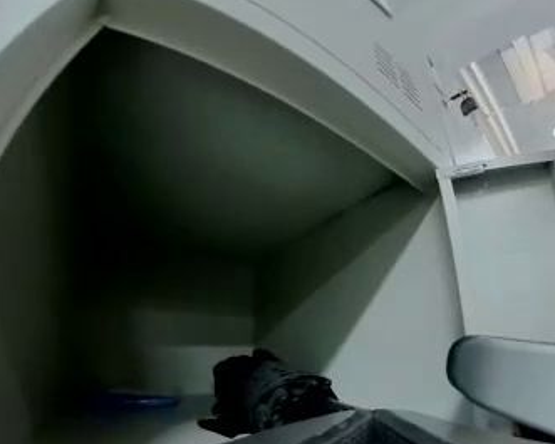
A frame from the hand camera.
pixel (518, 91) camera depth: 342.4 centimeters.
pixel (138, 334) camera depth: 36.9 centimeters.
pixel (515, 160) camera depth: 14.5 centimeters.
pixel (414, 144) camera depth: 17.5 centimeters.
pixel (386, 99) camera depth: 17.7 centimeters.
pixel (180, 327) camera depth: 40.0 centimeters.
